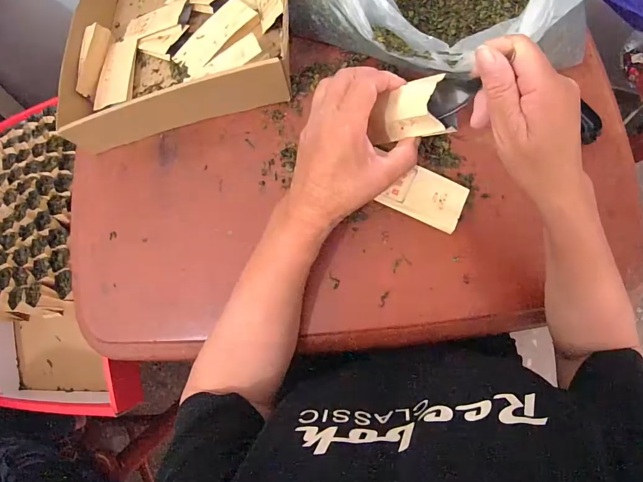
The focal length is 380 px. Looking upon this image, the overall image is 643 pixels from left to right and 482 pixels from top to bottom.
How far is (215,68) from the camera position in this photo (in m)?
0.408

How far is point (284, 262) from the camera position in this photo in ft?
1.056

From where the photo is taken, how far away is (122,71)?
1.353 ft

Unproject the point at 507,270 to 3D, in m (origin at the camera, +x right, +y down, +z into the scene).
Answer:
(0.199, 0.031, 0.374)

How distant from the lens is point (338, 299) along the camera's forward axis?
1.255ft

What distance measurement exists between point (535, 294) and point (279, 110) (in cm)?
35.3

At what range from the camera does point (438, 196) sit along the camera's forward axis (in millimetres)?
378

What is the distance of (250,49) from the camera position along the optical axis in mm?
391

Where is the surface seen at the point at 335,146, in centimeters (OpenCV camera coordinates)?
(1.0, -7.3, 29.1)

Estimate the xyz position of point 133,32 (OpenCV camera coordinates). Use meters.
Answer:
(-0.271, -0.286, 0.427)

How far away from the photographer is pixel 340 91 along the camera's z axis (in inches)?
11.65

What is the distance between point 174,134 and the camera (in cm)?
41.3

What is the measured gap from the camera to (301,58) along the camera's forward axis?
1.372 feet

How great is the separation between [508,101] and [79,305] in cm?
49.8

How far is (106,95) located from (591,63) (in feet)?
2.215
